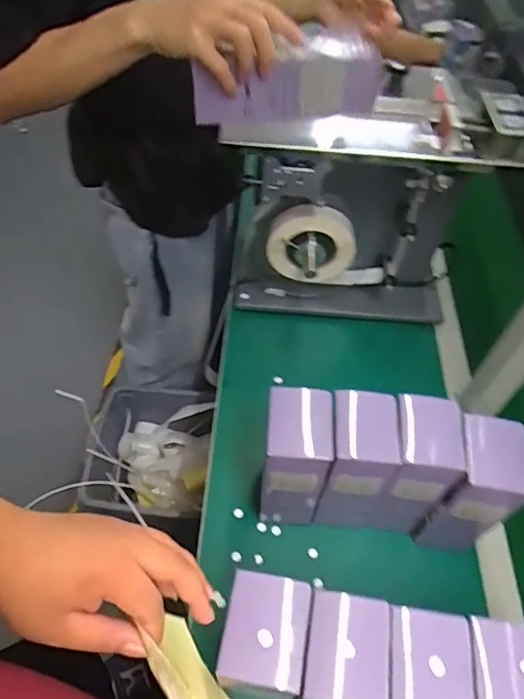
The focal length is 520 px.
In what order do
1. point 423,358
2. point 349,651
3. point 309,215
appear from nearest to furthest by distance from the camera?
point 349,651 → point 309,215 → point 423,358

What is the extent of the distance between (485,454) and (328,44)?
44.9 centimetres

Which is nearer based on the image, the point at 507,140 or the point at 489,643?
the point at 489,643

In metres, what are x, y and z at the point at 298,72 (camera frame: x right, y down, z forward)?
(0.038, -0.289, 0.547)

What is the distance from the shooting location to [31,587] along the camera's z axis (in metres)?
0.339

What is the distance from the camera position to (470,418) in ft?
1.811

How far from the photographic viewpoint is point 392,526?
2.128 feet

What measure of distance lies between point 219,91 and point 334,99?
19.5 centimetres

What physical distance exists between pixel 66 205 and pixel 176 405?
0.492 metres

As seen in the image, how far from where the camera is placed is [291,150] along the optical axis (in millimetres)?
662

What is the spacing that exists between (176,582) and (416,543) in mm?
381

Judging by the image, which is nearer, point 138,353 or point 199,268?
point 199,268

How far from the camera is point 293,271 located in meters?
0.835

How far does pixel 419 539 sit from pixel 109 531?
0.420 meters

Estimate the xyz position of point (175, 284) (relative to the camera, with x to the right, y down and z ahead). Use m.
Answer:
(-0.163, -0.122, 0.988)

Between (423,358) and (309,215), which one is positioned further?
(423,358)

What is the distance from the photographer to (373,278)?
85.8cm

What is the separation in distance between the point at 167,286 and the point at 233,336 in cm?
21.2

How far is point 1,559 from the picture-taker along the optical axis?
1.133ft

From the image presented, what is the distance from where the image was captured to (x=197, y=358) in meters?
1.174

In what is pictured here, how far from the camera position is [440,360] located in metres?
0.852

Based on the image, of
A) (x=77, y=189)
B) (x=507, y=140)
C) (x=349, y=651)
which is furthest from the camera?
(x=77, y=189)

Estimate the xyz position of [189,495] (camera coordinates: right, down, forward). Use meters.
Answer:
(-0.147, 0.295, 1.062)
